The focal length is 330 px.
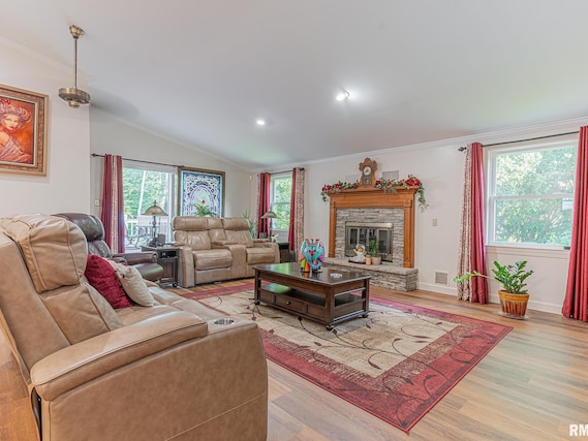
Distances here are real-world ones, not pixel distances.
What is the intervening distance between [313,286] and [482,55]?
8.80 ft

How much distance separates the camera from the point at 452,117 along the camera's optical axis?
4240 millimetres

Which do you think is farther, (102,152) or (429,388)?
(102,152)

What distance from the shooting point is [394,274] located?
197 inches

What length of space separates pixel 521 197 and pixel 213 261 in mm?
4441

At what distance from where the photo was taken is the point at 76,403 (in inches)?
38.9

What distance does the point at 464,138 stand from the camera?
471cm

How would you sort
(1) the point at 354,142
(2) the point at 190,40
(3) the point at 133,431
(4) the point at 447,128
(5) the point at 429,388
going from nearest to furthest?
1. (3) the point at 133,431
2. (5) the point at 429,388
3. (2) the point at 190,40
4. (4) the point at 447,128
5. (1) the point at 354,142

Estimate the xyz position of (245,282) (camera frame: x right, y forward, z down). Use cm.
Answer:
(-81, 539, 102)

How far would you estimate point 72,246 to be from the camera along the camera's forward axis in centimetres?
122

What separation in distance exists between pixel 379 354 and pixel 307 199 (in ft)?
14.9

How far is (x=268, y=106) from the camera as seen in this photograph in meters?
4.71

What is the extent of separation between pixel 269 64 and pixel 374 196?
2891 mm

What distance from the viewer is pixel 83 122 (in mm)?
4734

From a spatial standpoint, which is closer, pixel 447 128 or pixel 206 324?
pixel 206 324

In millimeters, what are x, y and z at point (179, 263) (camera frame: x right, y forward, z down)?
(-1777, 5031, 671)

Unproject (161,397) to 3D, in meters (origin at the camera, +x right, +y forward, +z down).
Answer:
(-0.48, 1.17, 0.64)

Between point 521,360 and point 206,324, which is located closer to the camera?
point 206,324

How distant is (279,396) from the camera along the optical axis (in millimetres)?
2038

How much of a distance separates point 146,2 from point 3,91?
2.58m

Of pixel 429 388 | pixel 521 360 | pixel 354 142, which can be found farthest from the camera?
pixel 354 142

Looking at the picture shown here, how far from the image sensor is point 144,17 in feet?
10.6

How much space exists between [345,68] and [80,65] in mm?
3584
